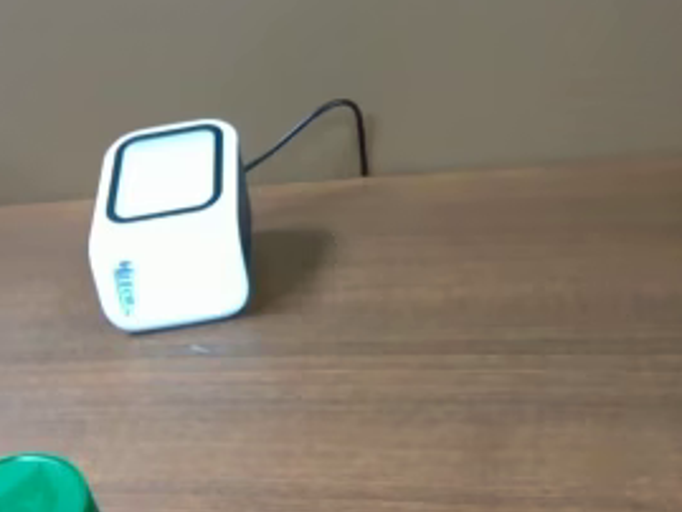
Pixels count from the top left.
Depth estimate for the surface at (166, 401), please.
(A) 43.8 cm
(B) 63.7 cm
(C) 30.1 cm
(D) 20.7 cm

(A)

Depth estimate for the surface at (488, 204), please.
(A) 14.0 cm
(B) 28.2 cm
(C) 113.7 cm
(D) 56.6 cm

(D)

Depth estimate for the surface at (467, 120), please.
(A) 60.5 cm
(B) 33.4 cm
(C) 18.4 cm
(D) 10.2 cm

(A)

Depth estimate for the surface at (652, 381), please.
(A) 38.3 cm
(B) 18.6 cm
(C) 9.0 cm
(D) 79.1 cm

(A)

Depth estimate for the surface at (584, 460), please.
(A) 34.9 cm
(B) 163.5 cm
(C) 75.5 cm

(A)

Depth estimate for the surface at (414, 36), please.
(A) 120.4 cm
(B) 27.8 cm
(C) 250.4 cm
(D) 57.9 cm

(D)

